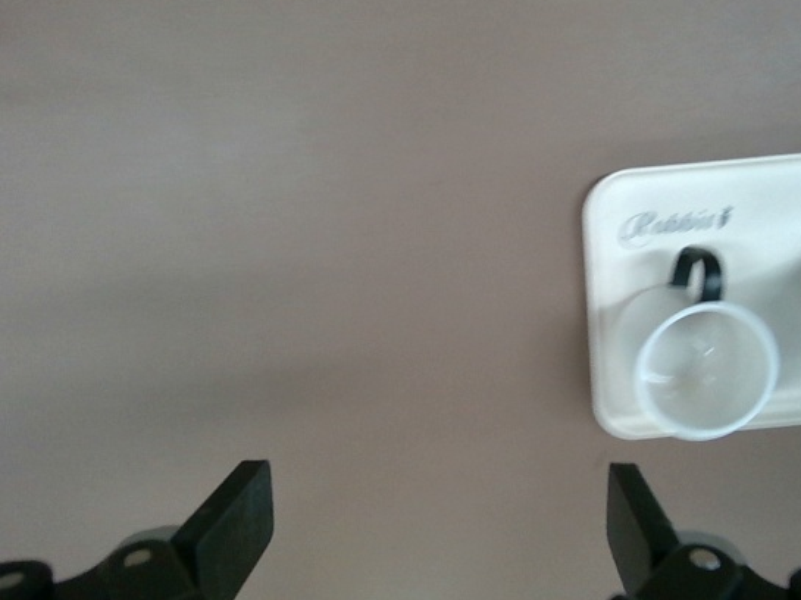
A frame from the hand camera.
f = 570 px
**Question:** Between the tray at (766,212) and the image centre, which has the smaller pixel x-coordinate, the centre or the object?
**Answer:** The centre

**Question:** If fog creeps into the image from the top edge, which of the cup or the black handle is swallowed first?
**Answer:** The black handle

